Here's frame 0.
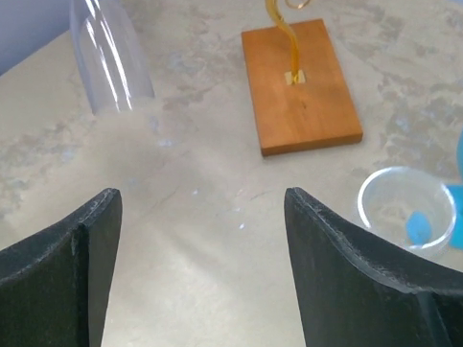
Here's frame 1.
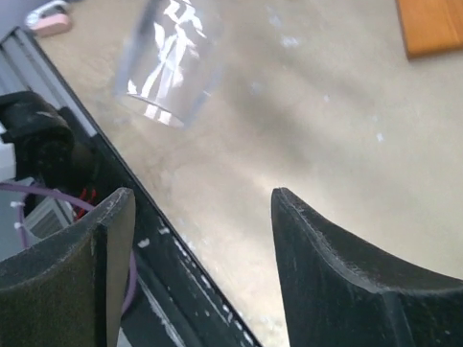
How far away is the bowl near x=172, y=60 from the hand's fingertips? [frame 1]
5.7 inches.
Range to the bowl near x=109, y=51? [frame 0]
12.8 inches.
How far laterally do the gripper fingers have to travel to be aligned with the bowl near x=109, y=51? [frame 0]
Left: 2.9 inches.
